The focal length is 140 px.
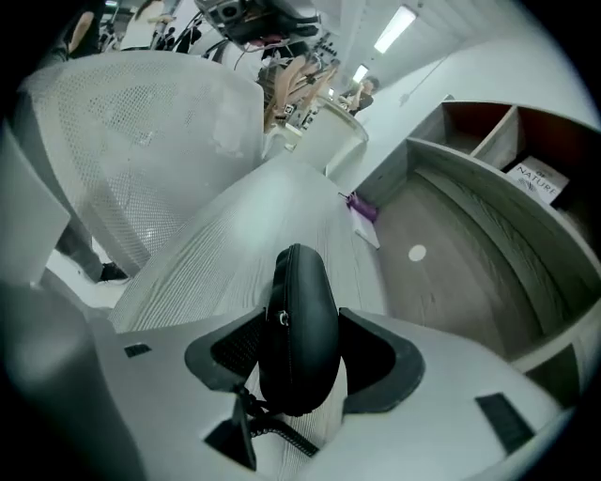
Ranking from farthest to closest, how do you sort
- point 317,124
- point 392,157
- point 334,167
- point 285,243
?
point 334,167 > point 317,124 > point 392,157 > point 285,243

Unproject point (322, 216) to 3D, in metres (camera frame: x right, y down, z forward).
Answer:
(0.054, -0.061, 0.365)

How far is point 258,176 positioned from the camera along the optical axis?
309 mm

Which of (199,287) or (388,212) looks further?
(388,212)

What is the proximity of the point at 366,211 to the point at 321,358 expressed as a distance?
55.1 centimetres

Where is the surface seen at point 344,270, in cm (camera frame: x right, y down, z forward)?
(8.9, 6.3, 28.8)

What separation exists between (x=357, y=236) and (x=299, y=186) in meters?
0.230

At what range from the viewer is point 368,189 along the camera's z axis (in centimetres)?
52.8

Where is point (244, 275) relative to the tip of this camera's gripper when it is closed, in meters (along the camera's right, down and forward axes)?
(-0.062, -0.010, 0.057)

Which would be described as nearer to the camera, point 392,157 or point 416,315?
point 416,315

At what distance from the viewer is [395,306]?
0.292 m

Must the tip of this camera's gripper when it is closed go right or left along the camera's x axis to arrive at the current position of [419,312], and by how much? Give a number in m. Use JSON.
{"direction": "right", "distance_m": 0.261}

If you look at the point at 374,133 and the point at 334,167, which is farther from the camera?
the point at 334,167

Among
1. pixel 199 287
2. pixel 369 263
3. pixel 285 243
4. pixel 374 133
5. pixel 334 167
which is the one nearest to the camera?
pixel 199 287

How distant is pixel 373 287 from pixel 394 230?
232 millimetres

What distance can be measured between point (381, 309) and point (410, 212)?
0.324m

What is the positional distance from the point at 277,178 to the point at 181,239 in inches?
10.82

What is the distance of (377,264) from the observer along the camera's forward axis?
396 mm

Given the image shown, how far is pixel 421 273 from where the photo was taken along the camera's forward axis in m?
0.280

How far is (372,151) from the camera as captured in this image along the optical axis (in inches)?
35.80

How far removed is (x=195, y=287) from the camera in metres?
0.124

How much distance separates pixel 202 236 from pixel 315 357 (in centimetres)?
17.6

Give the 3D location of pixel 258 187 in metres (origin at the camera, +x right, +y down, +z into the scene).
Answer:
(-0.091, -0.111, 0.284)

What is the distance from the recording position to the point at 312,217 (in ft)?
1.093

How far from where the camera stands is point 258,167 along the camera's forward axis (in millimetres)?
332

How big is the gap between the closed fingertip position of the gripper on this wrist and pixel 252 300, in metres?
0.068

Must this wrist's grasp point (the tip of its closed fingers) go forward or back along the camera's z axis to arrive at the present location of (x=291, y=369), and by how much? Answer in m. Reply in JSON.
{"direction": "back", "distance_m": 0.036}
